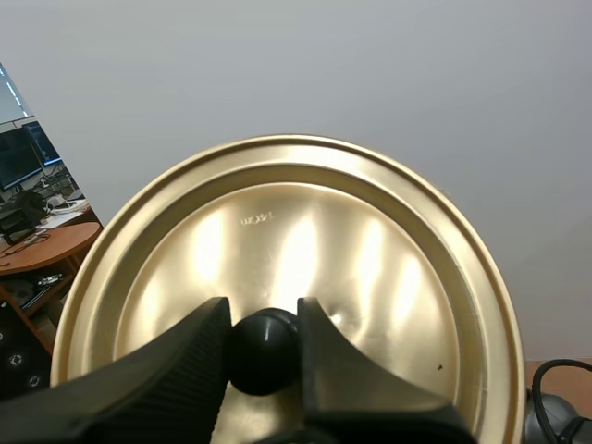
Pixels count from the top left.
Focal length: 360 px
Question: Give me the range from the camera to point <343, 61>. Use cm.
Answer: Depth: 42.9 centimetres.

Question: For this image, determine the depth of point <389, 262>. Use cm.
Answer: It's 14.5 centimetres away.

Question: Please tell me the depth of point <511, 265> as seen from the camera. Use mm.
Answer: 543 millimetres from the camera.

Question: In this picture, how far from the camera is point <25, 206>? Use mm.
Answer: It's roughly 2198 millimetres from the lens.

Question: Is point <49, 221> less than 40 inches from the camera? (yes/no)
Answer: No

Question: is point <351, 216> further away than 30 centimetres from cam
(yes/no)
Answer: No

